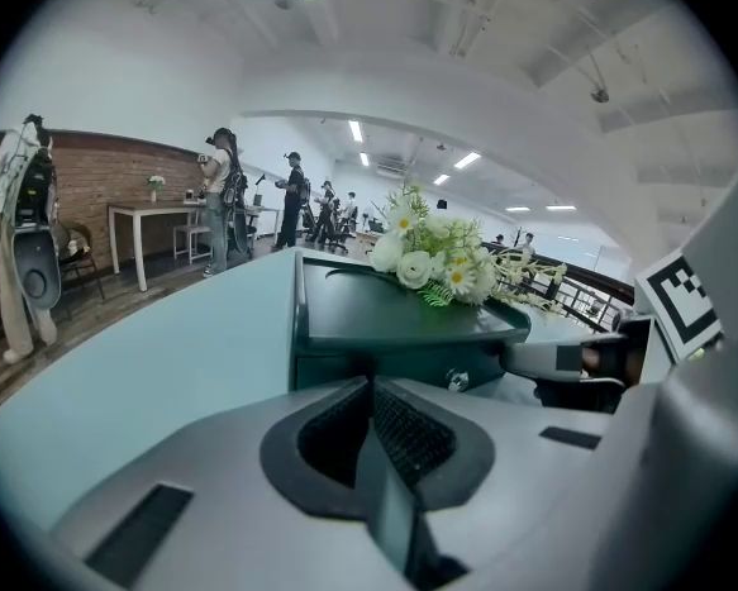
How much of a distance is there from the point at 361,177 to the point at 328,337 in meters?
5.431

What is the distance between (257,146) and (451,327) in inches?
156.00

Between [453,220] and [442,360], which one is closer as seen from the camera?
[442,360]

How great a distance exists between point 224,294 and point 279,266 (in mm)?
157

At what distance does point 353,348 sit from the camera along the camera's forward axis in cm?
9.4

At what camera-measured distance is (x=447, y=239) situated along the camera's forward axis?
182 millimetres

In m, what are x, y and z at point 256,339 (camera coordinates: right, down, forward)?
(-0.110, 0.044, 0.169)

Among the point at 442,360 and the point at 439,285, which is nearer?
the point at 442,360

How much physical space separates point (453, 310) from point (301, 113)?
2.970 meters

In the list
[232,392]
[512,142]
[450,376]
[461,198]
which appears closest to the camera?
[232,392]

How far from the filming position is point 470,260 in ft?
0.566

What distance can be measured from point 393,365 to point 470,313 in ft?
0.350

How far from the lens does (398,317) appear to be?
0.129m

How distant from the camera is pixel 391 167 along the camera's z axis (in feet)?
14.284

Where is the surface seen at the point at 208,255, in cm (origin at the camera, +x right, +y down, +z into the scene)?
(-223.0, -54.1, 214.7)

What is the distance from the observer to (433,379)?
14.2 cm

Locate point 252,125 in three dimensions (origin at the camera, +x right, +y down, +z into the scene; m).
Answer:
(-1.852, -2.679, 2.096)

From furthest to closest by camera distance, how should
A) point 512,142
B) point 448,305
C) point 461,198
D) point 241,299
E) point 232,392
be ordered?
point 461,198 > point 512,142 > point 241,299 > point 448,305 > point 232,392

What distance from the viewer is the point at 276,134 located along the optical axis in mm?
2726

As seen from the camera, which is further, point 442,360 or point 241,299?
point 241,299

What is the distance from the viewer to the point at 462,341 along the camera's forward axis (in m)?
0.126

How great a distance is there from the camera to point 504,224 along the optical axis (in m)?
4.145

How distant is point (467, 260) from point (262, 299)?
25.3 centimetres
